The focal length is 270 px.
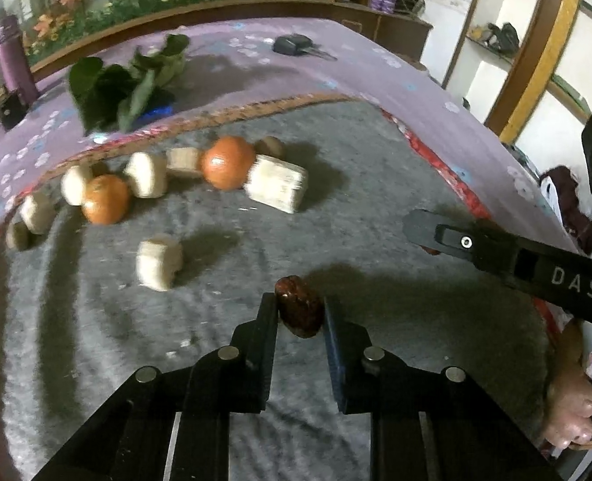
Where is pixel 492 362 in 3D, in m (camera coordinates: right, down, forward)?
(0.117, 0.073, 0.118)

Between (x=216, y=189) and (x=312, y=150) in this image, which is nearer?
(x=216, y=189)

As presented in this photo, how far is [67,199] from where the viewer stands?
0.496ft

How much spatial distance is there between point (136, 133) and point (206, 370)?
217mm

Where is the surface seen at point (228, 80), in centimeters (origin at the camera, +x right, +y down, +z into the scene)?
(-8.0, -19.0, 27.4)

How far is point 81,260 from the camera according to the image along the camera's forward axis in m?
0.136

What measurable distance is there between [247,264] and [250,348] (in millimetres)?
71

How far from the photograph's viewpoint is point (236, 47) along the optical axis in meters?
0.351

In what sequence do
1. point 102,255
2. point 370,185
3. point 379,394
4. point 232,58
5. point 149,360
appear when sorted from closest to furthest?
1. point 379,394
2. point 149,360
3. point 102,255
4. point 370,185
5. point 232,58

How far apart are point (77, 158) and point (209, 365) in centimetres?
22.4

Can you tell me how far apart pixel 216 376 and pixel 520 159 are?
1.295m

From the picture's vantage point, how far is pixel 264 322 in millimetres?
95

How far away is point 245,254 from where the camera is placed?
0.491ft

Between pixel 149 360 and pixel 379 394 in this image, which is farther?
pixel 149 360

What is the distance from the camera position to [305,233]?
16.1cm

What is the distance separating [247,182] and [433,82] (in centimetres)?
34.6

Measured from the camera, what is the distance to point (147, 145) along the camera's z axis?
190mm

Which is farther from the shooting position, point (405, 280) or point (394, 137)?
point (394, 137)

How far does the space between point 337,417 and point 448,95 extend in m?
0.393

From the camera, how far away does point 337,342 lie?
3.27 inches

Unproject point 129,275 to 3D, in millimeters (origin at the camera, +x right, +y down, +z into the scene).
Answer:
(-97, 20, 135)

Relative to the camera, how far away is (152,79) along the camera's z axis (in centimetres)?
18.8

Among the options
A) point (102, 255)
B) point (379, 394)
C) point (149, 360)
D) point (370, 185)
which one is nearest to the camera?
point (379, 394)
